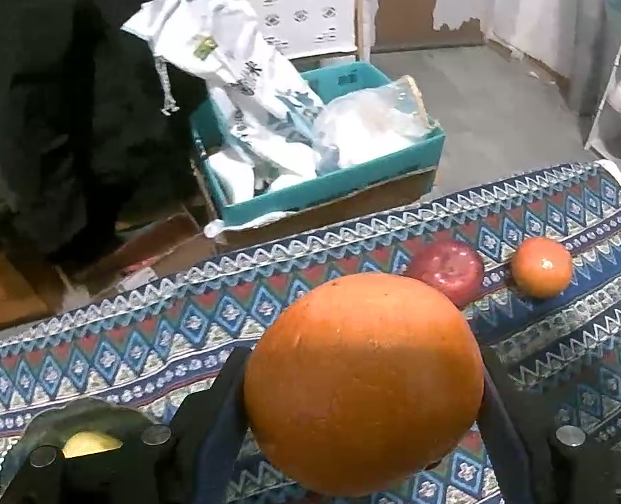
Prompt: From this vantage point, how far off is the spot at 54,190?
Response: Somewhere near 48.6 centimetres.

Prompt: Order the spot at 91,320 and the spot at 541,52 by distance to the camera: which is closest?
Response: The closer one is the spot at 91,320.

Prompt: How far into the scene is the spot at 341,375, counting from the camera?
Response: The spot at 341,375 sits about 8.0 centimetres away.

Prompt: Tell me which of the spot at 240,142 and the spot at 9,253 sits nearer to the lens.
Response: Looks like the spot at 240,142.

